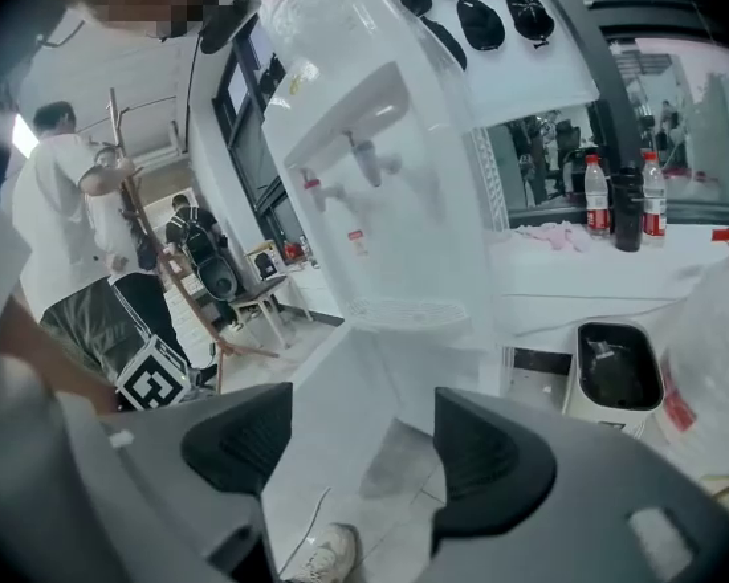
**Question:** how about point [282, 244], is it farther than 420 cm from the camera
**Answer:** no

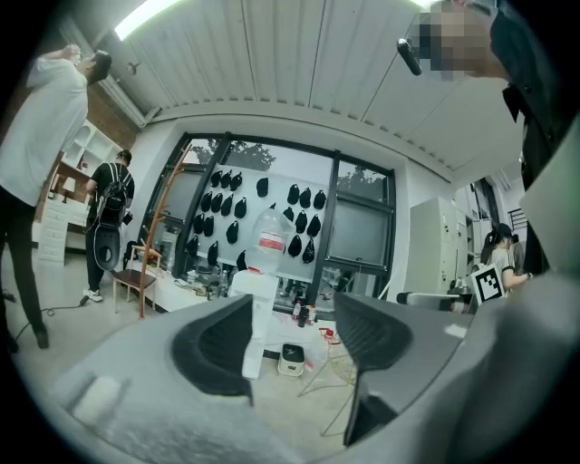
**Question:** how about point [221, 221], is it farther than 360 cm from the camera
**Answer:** no

